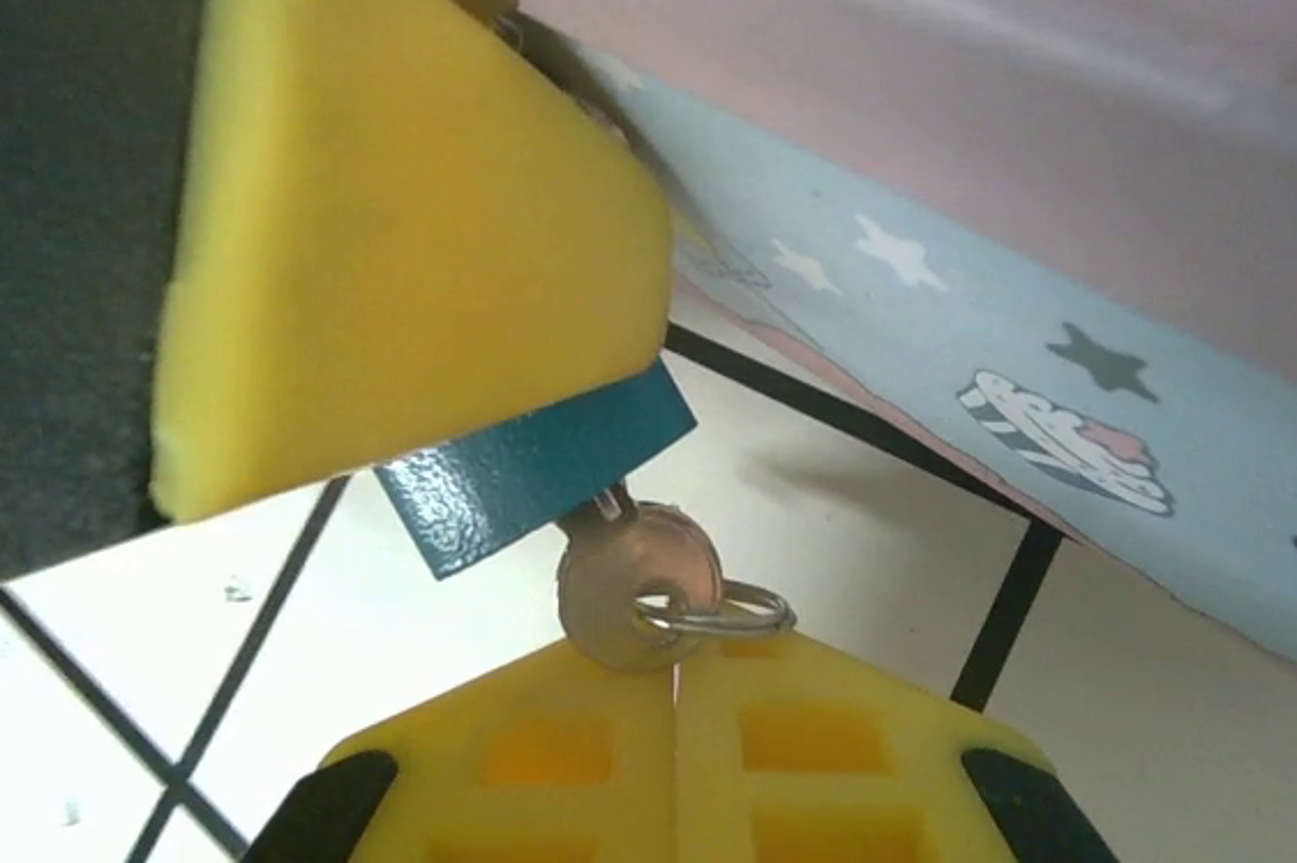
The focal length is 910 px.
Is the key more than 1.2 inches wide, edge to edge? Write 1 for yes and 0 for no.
0
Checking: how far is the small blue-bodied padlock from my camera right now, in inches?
I'd estimate 3.0 inches.
